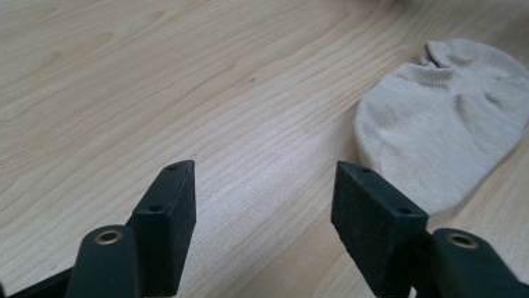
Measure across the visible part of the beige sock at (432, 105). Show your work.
Actual size ≈ 8.8 cm
Edge pixels: (395, 70), (496, 165)
Apparent size = √((496 - 395)² + (165 - 70)²) = 139 px
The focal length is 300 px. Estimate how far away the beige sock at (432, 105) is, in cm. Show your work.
Distance from the camera = focal length × actual size / apparent size = 300 × 8.8 / 139 = 19.0 cm
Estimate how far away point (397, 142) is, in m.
0.18
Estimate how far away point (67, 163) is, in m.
0.17
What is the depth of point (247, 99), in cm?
20.1
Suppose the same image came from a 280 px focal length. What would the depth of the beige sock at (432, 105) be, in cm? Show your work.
Distance from the camera = focal length × actual size / apparent size = 280 × 8.8 / 139 = 17.7 cm
